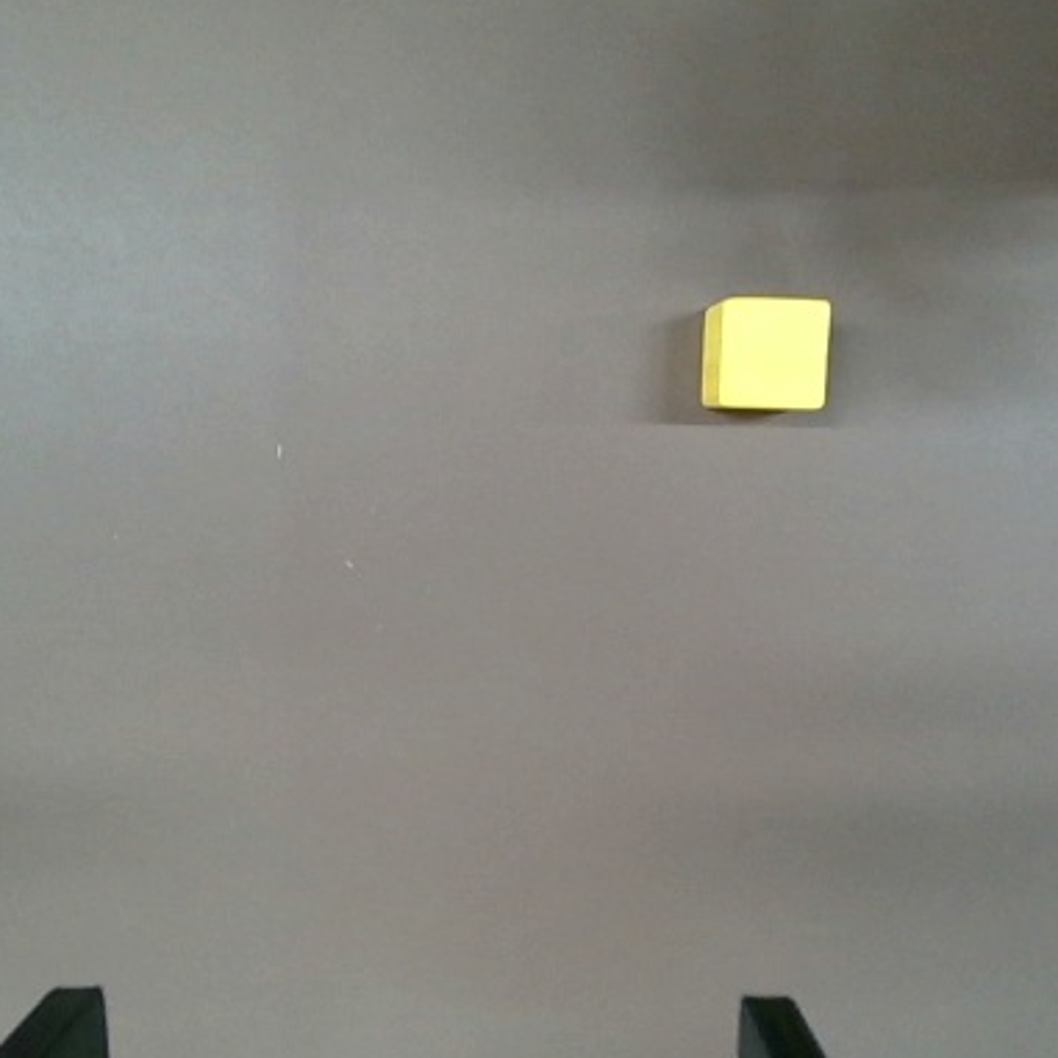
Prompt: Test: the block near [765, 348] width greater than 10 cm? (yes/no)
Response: No.

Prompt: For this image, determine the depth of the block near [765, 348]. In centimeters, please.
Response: 49.3

